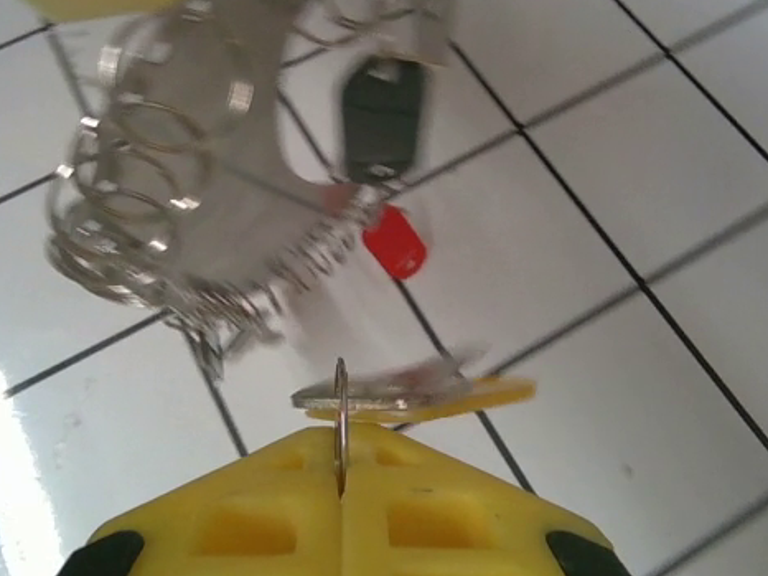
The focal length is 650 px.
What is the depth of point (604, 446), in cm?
28.0
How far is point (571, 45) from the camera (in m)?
0.367
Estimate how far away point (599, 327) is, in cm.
30.1
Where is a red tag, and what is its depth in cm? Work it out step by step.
Location: (396, 245)
Opposite edges: (379, 223), (417, 269)
Apparent size = sqrt((417 - 379)^2 + (269 - 223)^2) = 60 px
Actual size: about 2.9 cm
Distance from the camera = focal length * actual size / apparent size = 650 * 2.9 / 60 = 31.4 cm
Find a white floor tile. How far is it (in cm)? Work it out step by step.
Location: (663, 170)
Opposite edges: (607, 93), (714, 231)
Apparent size = sqrt((714 - 607)^2 + (231 - 93)^2) = 175 px
Actual size: about 9.0 cm
Distance from the camera = focal length * actual size / apparent size = 650 * 9.0 / 175 = 33.4 cm
